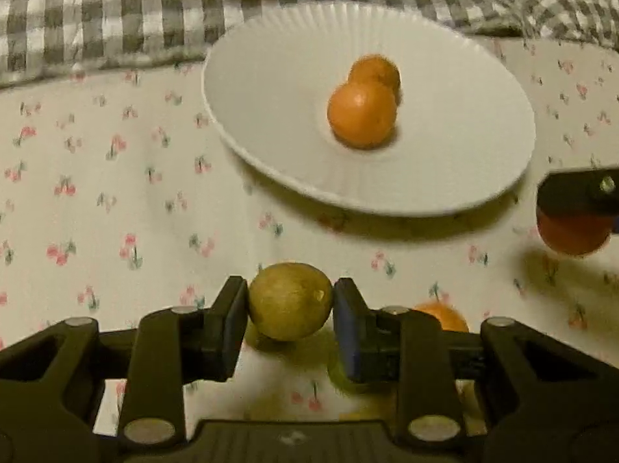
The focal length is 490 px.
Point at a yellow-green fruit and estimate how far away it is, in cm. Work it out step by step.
Location: (288, 302)
Edge pixels: (290, 262), (290, 341)
Size in pixels = 341 - 262 = 79 px
Real size ≈ 2.5 cm
Distance from the camera = focal length · real size / size in pixels = 490 · 2.5 / 79 = 15.5 cm
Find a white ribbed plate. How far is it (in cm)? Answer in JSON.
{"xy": [465, 139], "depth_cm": 29.7}
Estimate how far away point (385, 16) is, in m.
0.362
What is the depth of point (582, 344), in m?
0.214
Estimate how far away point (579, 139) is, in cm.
33.8
